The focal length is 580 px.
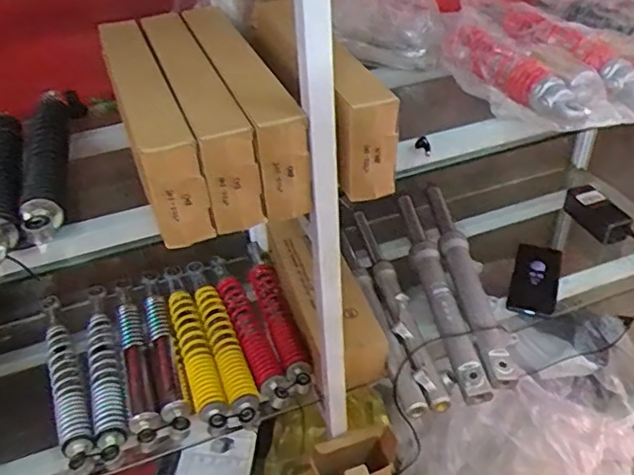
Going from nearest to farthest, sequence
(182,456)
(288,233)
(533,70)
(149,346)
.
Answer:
(533,70) < (149,346) < (288,233) < (182,456)

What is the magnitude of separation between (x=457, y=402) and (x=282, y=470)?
0.357 m

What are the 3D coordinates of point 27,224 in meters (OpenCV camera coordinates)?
(-0.290, -0.013, 0.583)

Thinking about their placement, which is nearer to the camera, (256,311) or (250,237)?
(256,311)

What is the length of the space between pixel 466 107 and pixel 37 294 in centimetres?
78.6

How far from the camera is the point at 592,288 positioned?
1029 mm

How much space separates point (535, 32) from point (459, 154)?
25.4 centimetres

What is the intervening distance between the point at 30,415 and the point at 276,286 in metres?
0.597

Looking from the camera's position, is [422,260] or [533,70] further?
[422,260]

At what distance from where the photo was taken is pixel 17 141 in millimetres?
770

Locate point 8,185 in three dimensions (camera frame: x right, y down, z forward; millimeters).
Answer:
(-396, -66, 748)

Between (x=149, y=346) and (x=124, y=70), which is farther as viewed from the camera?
(x=149, y=346)

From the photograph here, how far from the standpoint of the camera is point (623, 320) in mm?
1141

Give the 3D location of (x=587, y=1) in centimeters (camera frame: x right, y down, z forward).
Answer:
(41.5, -36.2, 89.3)

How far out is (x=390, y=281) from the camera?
3.248 ft

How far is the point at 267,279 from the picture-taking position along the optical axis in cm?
100.8

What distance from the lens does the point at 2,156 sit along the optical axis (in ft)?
2.463

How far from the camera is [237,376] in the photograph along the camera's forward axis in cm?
84.6

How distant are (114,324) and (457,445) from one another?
0.637 m

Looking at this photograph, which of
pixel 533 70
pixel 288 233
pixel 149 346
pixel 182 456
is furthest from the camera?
pixel 182 456

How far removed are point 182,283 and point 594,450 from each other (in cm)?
81.3

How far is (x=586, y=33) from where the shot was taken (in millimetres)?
783

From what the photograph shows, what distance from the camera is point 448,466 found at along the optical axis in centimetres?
104.0
